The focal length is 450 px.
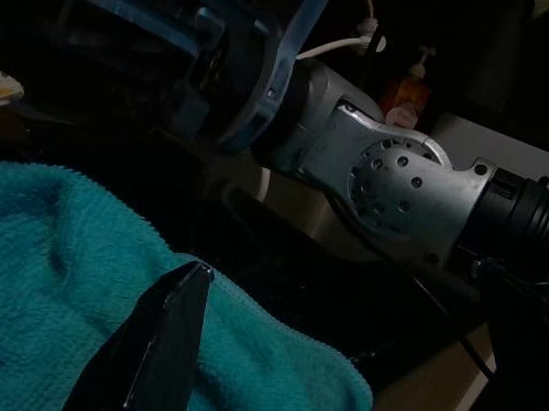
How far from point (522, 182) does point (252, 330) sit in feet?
0.50

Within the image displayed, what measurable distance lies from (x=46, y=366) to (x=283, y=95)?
0.15 metres

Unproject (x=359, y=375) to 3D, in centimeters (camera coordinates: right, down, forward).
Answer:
(3.3, 6.7, 17.0)

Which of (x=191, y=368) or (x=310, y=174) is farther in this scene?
(x=310, y=174)

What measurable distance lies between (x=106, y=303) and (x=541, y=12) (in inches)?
33.37

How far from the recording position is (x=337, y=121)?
236mm

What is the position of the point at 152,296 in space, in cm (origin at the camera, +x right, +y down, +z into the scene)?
(-2.4, 1.8, 8.8)

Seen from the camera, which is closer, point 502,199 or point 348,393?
point 348,393

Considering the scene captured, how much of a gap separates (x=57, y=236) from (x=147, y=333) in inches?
2.51

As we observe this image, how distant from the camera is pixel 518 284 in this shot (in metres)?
0.09

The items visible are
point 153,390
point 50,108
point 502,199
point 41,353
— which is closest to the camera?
point 153,390

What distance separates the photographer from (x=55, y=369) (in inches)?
3.95

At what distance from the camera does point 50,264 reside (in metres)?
0.13

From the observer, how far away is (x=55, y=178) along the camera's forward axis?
0.14 meters

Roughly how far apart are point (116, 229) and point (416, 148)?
0.15 m

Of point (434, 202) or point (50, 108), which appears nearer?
point (434, 202)

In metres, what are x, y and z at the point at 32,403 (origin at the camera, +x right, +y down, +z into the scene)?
(-0.050, 0.041, 0.095)

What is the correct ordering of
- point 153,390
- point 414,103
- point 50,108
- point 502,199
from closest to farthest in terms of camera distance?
1. point 153,390
2. point 502,199
3. point 50,108
4. point 414,103

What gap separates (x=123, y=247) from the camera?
131mm

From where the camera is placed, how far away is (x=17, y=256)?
12.6 centimetres

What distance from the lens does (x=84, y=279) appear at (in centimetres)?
12.0

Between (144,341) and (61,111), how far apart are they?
0.34 metres

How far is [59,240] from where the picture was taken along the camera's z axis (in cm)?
12.6
